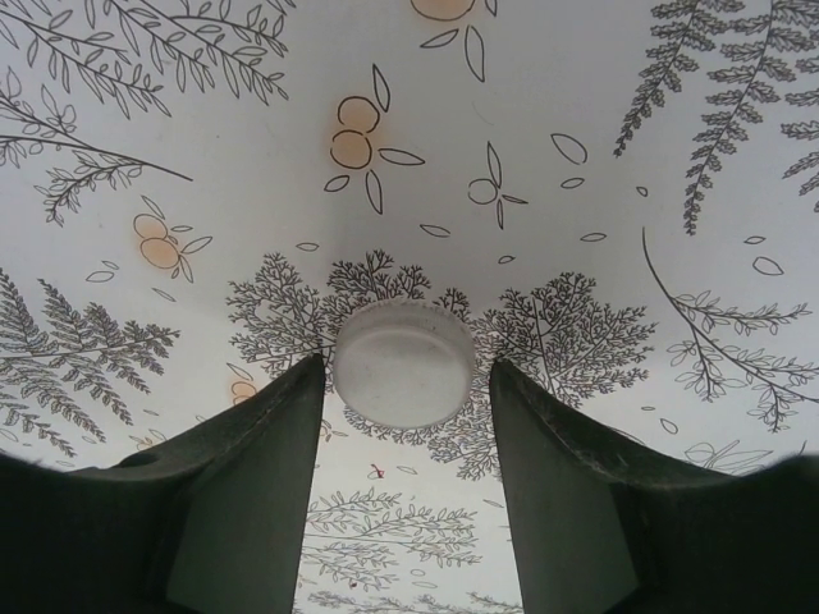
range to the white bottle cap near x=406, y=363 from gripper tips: 0.013 m
